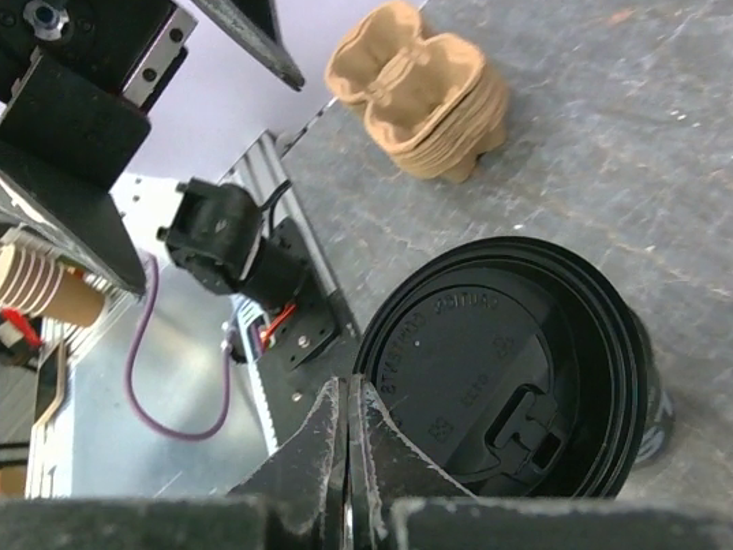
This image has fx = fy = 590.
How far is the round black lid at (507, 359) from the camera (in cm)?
16.4
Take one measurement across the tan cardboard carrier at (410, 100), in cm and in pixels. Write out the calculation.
True size ≈ 10.7 cm
Endpoints: (372, 138), (472, 42)
Apparent size = sqrt((472 - 372)^2 + (138 - 42)^2) = 139 px
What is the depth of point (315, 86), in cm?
80.3
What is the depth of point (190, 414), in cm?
65.7
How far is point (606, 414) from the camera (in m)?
0.168
